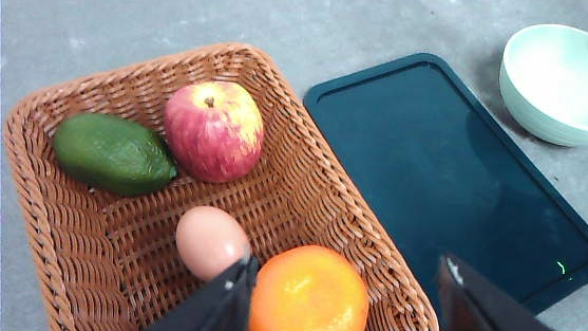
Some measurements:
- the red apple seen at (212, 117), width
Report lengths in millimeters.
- roughly 68 millimeters
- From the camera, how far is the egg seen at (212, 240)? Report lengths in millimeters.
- roughly 317 millimeters
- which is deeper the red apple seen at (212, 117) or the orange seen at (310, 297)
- the red apple
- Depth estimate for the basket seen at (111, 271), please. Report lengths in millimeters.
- roughly 331 millimeters
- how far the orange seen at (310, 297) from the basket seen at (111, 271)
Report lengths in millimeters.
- roughly 148 millimeters
